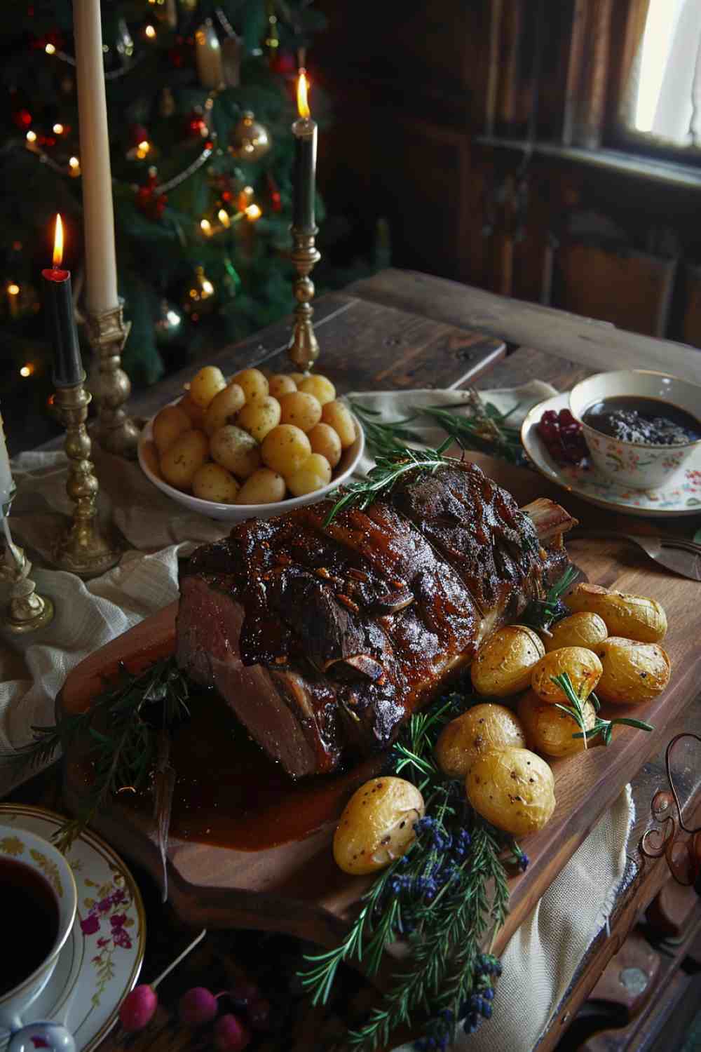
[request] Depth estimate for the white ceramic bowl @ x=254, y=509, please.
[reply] 1.292 m
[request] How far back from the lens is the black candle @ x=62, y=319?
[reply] 1.210 m
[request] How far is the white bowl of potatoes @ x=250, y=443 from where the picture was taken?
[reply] 1.318 m
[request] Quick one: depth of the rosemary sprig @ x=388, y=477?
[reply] 1.174 m
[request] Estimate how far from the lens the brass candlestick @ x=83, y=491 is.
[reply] 1.298 m
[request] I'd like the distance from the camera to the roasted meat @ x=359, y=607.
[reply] 1.095 m
